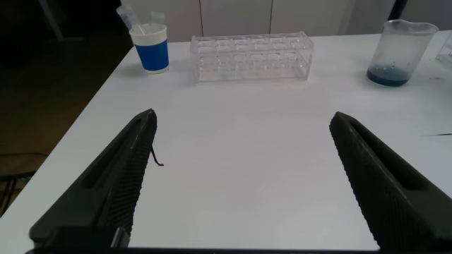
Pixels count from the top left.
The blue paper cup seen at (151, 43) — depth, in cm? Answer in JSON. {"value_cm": 47.0}
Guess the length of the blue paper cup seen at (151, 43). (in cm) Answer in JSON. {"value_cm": 10.6}
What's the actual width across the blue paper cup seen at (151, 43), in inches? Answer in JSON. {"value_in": 2.6}
